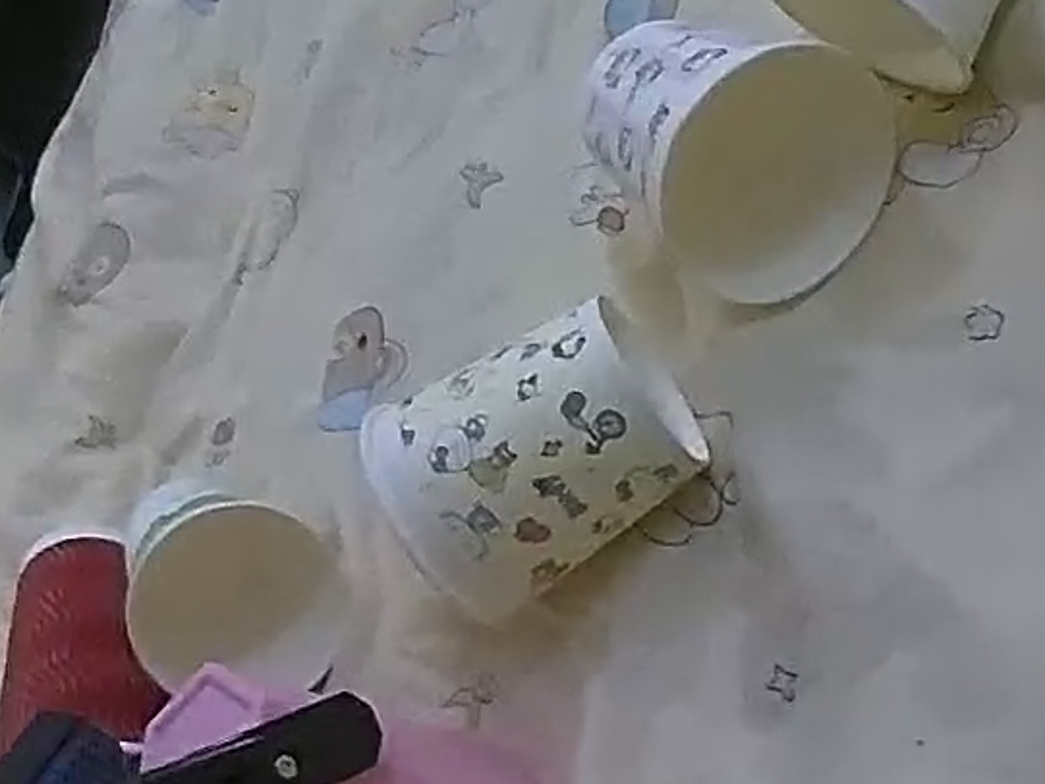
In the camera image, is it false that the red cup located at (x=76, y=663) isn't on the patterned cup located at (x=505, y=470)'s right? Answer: no
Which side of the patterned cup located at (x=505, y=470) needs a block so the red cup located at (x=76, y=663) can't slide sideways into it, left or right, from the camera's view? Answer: left
